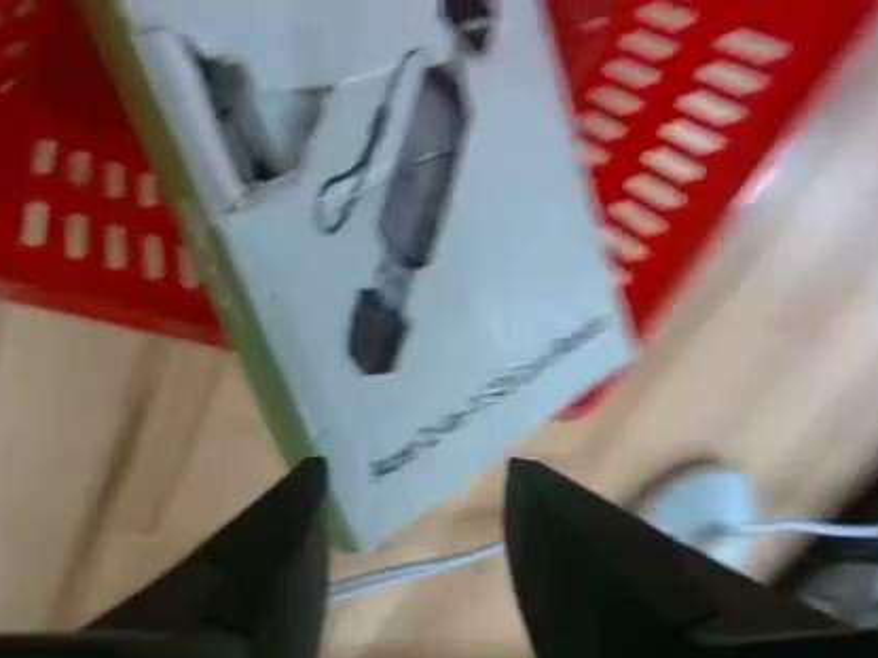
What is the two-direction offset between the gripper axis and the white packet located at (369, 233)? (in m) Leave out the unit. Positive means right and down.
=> (-0.010, -0.037)
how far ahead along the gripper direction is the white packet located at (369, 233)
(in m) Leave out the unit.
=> 0.028
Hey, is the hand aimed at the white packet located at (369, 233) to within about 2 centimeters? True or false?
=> false
